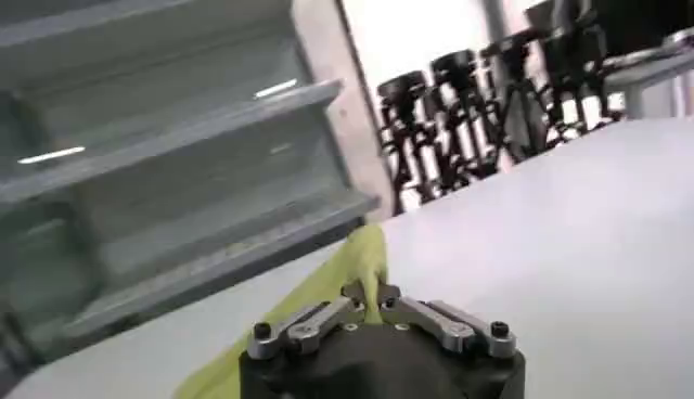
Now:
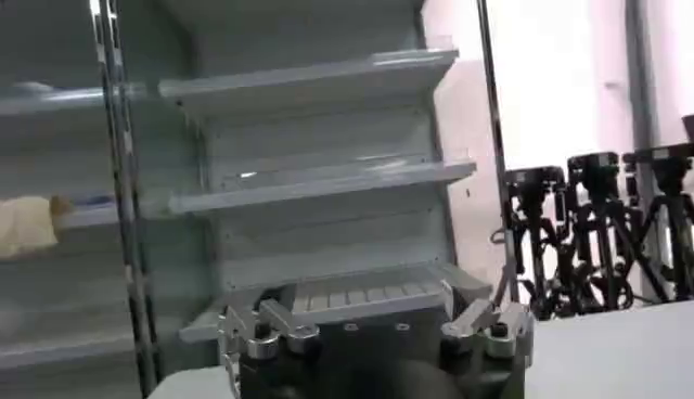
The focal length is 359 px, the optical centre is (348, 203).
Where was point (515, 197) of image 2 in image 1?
[391, 109]
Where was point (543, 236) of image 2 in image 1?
[419, 140]
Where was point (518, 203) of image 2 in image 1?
[394, 114]
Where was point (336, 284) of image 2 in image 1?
[235, 234]
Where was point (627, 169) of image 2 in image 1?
[484, 64]
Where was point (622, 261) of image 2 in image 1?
[492, 149]
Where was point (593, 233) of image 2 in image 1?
[461, 128]
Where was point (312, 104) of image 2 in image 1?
[157, 46]
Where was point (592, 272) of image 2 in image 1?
[467, 164]
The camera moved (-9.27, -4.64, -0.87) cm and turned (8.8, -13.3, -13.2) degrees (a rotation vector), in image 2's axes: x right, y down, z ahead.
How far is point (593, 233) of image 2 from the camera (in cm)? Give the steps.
Match in image 1: (461, 128)
Lens distortion: small
Without the rotation = (461, 128) rotated by (-8.8, 13.3, 13.2) degrees = (568, 219)
Disparity in x = 568 - 593 = -25 px
Pixels from centre = 568 - 348 = 220 px
Depth = (focal length * move right - pixels from centre * move ahead) / disparity = (359 * (-9.27) - 220 * (-0.87)) / (-25) = (-3327.93 - (-191.4)) / (-25) = -3136.53 / (-25) = 125.5 cm
